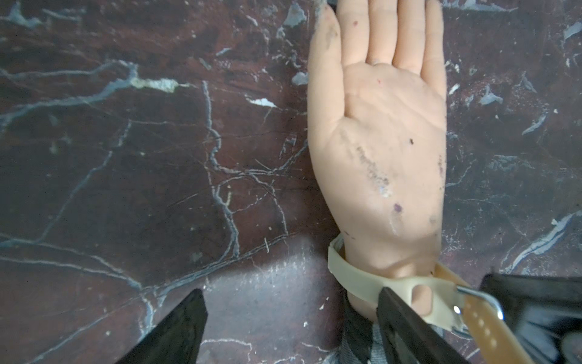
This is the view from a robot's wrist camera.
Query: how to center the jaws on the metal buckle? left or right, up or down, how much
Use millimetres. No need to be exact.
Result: right: 75, up: 9
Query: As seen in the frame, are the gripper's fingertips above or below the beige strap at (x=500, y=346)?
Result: above
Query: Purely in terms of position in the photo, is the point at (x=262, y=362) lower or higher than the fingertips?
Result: lower
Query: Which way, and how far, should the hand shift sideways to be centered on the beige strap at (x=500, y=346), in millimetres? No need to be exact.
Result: right: 68
